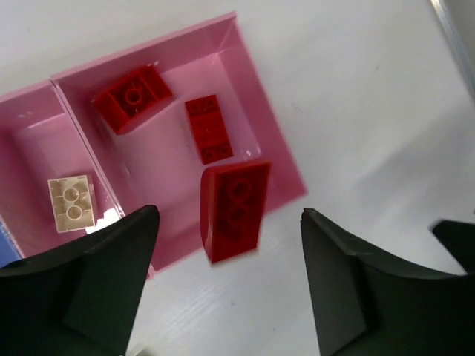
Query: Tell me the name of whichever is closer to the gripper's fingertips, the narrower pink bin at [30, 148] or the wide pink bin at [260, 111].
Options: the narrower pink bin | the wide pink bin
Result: the wide pink bin
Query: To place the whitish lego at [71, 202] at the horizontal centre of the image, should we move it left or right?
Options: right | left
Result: right
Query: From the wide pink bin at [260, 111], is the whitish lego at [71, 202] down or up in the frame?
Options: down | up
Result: down
